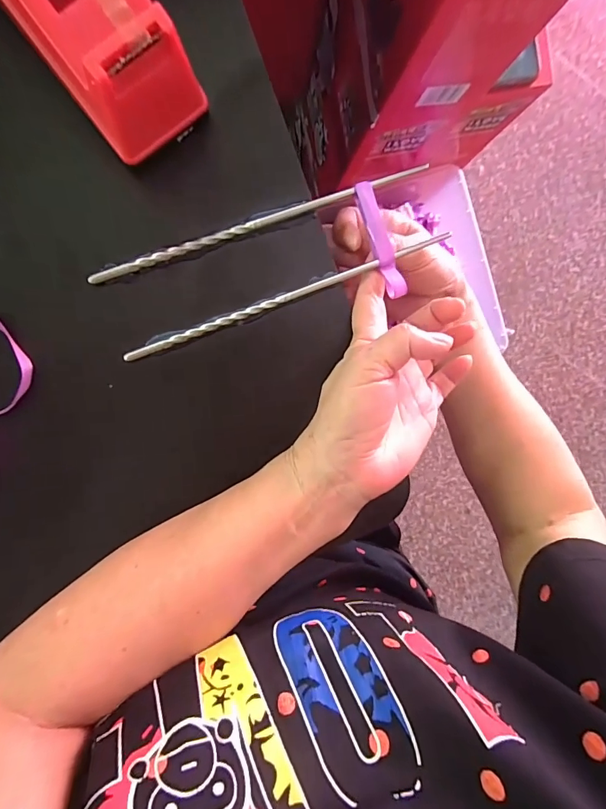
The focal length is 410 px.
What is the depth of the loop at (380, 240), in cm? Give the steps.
Opposite edges: (360, 182), (399, 297)
Actual span ≈ 7.8 cm
Apparent span = √((399 - 360)² + (297 - 182)²) = 121 px
Distance from the camera = focal length · actual span / apparent span = 410 · 7.8 / 121 = 26.4 cm
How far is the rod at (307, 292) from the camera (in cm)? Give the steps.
Opposite edges: (123, 358), (443, 240)
Actual span ≈ 21.7 cm
Apparent span = √((443 - 123)² + (358 - 240)²) = 341 px
Distance from the camera = focal length · actual span / apparent span = 410 · 21.7 / 341 = 26.1 cm
